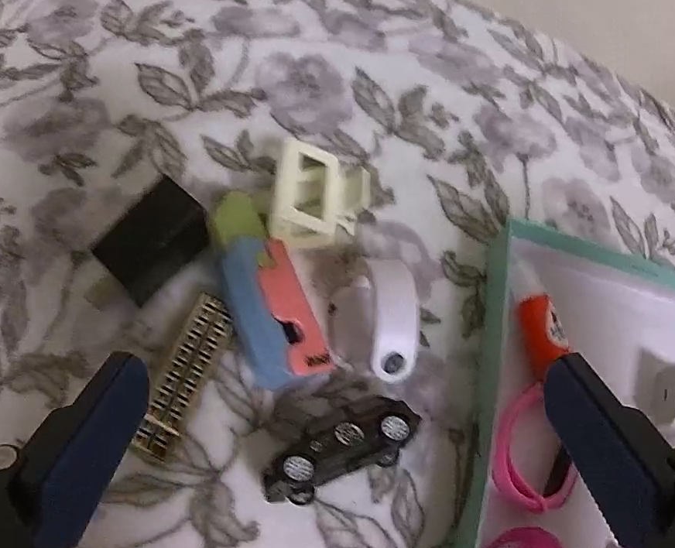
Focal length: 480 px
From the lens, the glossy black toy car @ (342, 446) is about 18.7 centimeters away.
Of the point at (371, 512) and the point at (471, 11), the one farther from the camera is the point at (471, 11).
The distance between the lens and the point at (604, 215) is 30.6 centimeters.
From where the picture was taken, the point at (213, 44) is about 29.3 centimeters away.
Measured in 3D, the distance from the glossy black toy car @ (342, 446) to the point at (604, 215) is 25.1 centimeters.
